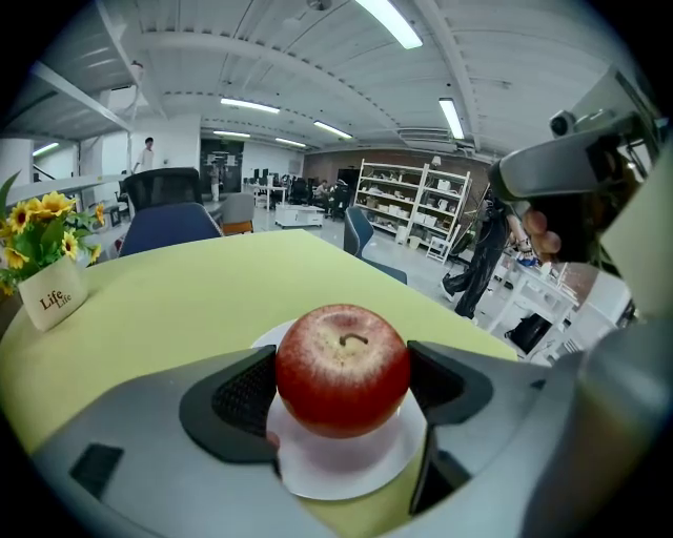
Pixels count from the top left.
the spot at pixel (228, 263)–the spot at pixel (407, 180) distance (feet): 15.1
the spot at pixel (228, 263) camera distance (feet): 0.8
the spot at pixel (394, 204) distance from lens (feet): 13.4
farther item, the spot at pixel (429, 147) vs the apple at (343, 367): spot at pixel (429, 147)
camera-to-spot at pixel (407, 180) distance (feet): 12.1
the spot at pixel (434, 337) depth (feet): 0.6
nearer to lens (the spot at pixel (350, 250) / the spot at pixel (305, 142)): spot at pixel (350, 250)
